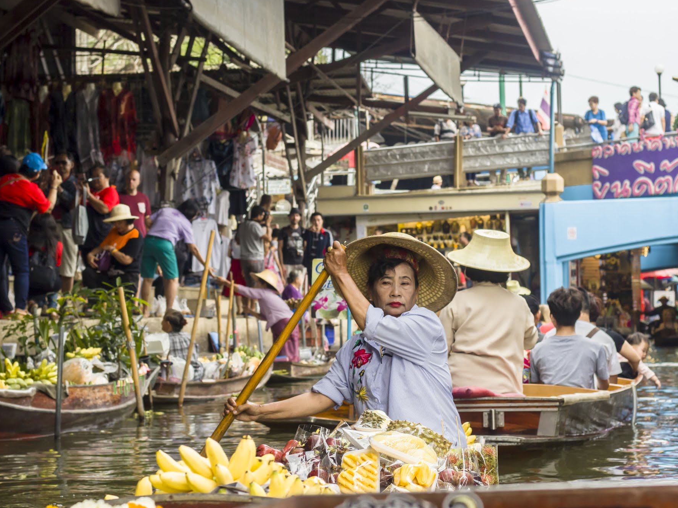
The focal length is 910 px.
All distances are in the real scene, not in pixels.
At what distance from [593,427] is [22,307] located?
5132 millimetres

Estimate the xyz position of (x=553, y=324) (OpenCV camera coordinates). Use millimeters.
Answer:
(1723, 566, 7340)

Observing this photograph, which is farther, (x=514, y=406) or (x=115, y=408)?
(x=115, y=408)

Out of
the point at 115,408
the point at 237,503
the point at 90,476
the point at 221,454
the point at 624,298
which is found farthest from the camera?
the point at 624,298

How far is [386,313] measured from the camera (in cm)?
359

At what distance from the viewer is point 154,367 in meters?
8.72

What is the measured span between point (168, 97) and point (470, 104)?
65.4ft

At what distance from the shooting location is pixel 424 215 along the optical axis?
20154mm

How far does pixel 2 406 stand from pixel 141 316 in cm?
252

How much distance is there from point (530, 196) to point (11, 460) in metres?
14.6

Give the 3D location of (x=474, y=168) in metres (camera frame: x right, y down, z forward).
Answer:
(2.86, -1.82, 19.37)

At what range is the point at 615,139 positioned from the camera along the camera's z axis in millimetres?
18551

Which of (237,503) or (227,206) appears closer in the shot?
(237,503)

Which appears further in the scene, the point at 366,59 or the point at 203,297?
the point at 366,59

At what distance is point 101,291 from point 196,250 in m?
2.51

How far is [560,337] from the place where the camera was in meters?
6.82

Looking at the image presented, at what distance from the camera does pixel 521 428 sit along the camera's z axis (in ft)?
19.8

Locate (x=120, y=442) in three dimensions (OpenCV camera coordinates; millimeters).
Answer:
(-1651, 1428, 6874)

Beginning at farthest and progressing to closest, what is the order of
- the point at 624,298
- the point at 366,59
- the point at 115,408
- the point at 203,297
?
the point at 624,298 → the point at 366,59 → the point at 203,297 → the point at 115,408

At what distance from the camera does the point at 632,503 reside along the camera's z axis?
1.17m

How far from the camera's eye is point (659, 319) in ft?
77.6

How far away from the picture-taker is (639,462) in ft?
20.3

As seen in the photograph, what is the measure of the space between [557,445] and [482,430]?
2.52ft
